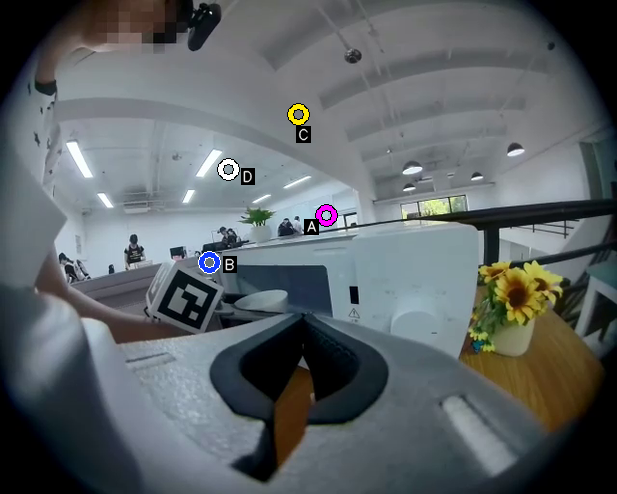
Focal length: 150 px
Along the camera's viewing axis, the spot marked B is 0.31 m out.
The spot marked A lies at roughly 5.16 m from the camera.
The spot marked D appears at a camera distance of 3.70 m.
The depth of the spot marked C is 1.85 m.
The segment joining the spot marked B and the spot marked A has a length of 5.05 m.
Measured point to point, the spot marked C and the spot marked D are 2.81 m apart.
